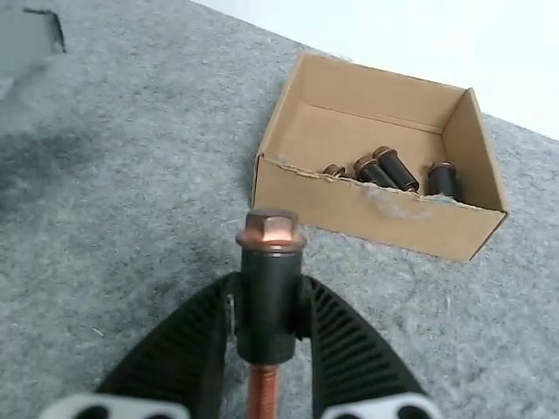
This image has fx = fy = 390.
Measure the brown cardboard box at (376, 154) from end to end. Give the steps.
Actual size ~ 15.0 cm
Endpoints: (266, 130), (502, 183)
Apparent size = sqrt((502 - 266)**2 + (183 - 130)**2) = 242 px
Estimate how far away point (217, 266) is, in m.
0.232
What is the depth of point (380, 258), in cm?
25.4
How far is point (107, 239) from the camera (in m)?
0.235
